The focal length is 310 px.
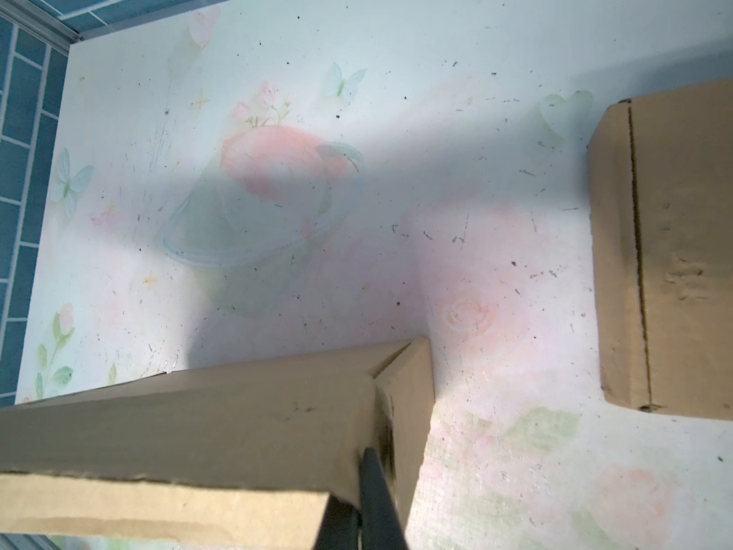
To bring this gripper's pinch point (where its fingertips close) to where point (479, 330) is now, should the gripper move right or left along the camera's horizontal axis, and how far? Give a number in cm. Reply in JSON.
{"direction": "right", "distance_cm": 9.4}

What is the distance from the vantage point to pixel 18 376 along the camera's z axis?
1.738 feet

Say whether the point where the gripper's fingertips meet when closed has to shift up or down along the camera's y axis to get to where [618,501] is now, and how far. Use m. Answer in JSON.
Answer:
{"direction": "down", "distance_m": 0.087}

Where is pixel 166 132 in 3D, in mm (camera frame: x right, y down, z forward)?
(-264, -174, 406)

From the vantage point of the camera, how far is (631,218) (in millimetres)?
177

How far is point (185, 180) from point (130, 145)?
0.431ft

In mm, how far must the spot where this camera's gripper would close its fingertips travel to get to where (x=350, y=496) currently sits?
21

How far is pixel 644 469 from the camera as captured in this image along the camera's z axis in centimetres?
20.4

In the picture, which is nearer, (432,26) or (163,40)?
(432,26)

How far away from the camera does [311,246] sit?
1.017 ft

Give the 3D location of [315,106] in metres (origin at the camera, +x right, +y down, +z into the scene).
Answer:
(-0.053, -0.162, 0.326)

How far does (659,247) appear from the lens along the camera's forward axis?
0.172 meters

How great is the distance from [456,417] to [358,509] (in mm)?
200

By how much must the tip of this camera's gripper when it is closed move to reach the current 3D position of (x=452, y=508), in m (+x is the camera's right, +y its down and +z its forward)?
(0.072, 0.118, 0.148)

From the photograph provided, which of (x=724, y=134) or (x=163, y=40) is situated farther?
(x=163, y=40)

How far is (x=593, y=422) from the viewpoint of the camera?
21.6cm

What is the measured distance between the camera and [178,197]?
38.6 cm

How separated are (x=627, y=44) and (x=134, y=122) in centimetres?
55.2

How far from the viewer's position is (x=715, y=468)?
7.58 inches

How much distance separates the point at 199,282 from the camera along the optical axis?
0.359 m

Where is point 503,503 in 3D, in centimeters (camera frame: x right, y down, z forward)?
(10.2, 16.0, 22.9)

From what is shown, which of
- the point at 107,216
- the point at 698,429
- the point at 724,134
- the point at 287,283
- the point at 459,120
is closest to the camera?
the point at 724,134

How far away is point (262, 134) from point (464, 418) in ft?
1.094

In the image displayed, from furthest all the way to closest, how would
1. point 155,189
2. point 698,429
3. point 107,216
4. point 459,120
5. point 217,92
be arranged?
point 107,216 > point 155,189 > point 217,92 > point 459,120 > point 698,429

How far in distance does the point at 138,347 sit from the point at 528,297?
0.449m

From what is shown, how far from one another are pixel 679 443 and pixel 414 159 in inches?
10.34
